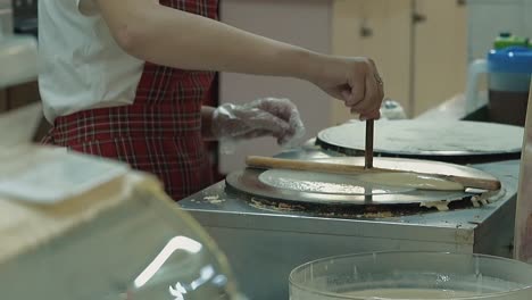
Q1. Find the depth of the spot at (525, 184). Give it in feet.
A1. 6.5 ft.

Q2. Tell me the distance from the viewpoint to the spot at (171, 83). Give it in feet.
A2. 8.2 ft.

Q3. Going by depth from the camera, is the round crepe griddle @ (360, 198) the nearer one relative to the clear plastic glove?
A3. Yes.

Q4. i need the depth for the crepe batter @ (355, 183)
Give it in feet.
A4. 7.2 ft.

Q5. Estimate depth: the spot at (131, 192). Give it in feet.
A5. 4.4 ft.

